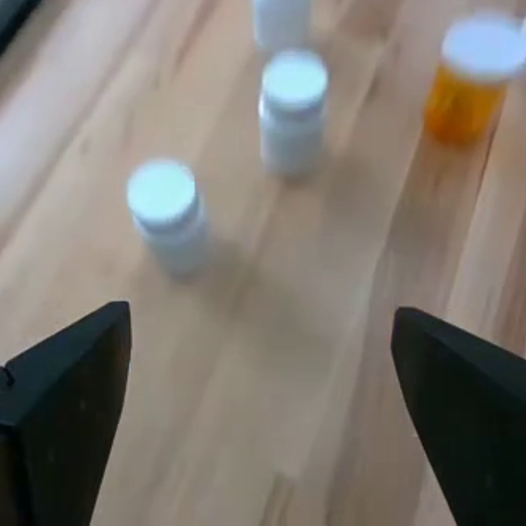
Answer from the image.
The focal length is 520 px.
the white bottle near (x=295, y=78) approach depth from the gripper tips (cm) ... 20
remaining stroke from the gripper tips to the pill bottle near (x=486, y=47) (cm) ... 20
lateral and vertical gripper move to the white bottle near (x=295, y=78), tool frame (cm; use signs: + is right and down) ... (3, -4)
